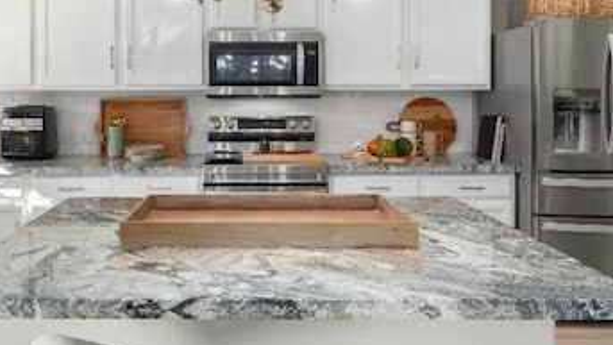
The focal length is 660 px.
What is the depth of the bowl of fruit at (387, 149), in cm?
431.6
